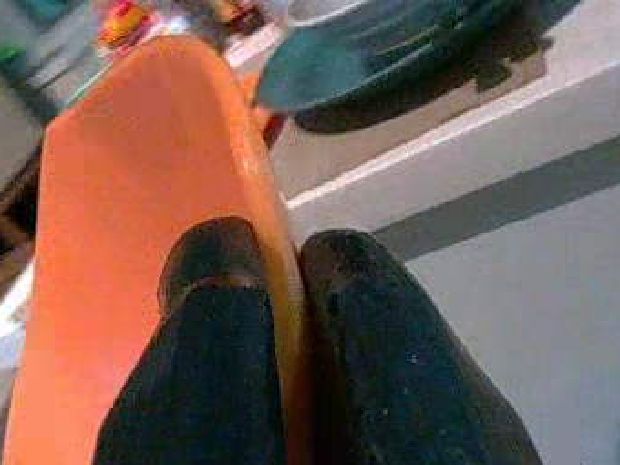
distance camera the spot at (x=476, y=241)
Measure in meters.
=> ~0.390 meters.
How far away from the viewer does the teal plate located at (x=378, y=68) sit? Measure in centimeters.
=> ~40.5 centimeters.
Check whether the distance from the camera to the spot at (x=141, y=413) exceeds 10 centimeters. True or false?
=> False.
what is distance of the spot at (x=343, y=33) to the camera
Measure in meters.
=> ~0.391 meters.
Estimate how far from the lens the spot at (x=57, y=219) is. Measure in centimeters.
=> ~18.5 centimeters.
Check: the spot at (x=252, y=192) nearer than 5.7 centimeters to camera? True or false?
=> False.
